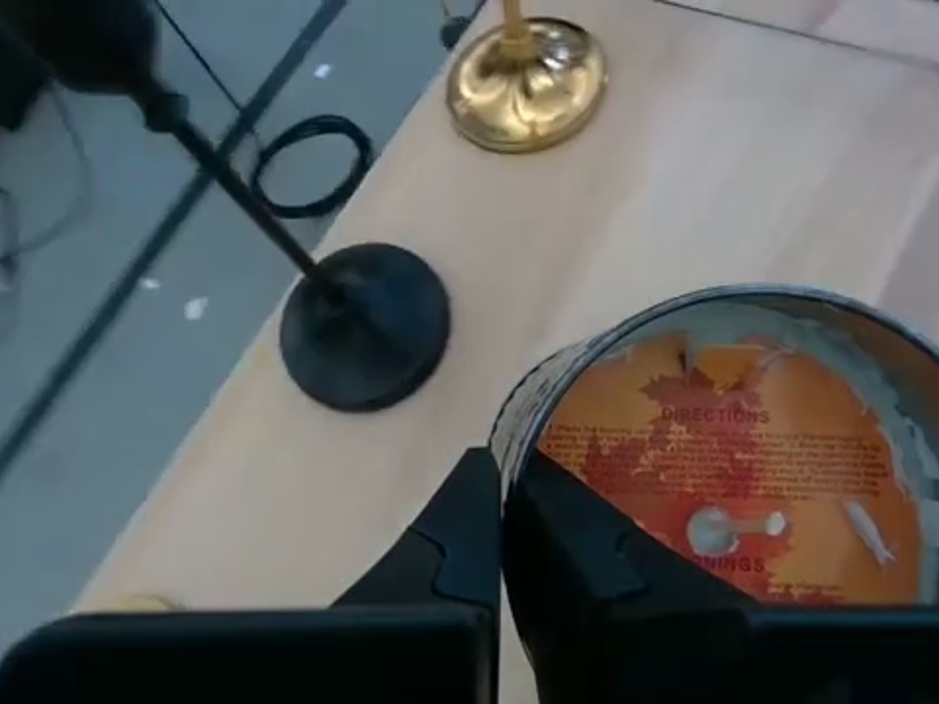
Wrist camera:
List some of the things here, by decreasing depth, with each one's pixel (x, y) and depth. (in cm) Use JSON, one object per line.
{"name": "coiled black cable", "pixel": [313, 126], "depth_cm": 156.1}
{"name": "gold candlestick", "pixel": [531, 85], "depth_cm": 25.6}

